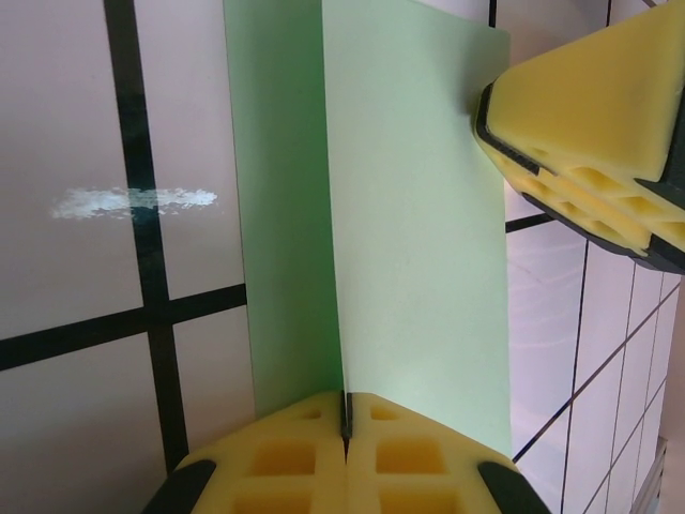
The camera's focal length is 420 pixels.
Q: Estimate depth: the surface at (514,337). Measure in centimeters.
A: 15.8cm.
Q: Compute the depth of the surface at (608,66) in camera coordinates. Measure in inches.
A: Roughly 3.3in from the viewpoint.
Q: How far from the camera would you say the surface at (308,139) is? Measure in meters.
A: Somewhere near 0.079m.
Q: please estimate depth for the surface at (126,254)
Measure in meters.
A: The camera is 0.062m from the surface at (126,254).
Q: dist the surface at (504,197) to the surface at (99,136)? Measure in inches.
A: It comes to 4.6in.
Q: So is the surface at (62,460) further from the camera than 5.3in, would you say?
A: No.
